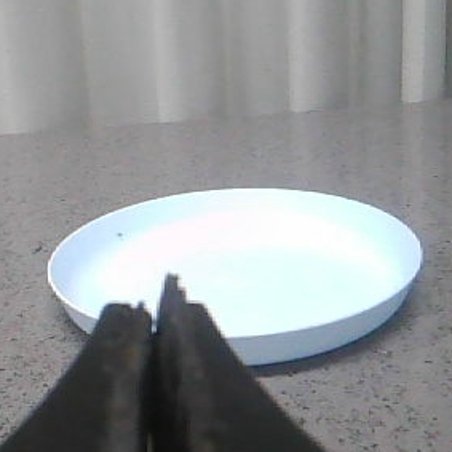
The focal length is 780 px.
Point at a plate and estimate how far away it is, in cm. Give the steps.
Pixel: (296, 272)
Edges: (48, 277), (414, 277)
Span in the image = 414 - 48 = 366 px
Physical span ≈ 17.4 cm
Distance = focal length · physical span / span in the image = 780 · 17.4 / 366 = 37.1 cm
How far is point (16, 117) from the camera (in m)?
0.771
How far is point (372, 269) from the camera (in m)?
0.403
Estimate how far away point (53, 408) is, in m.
0.086
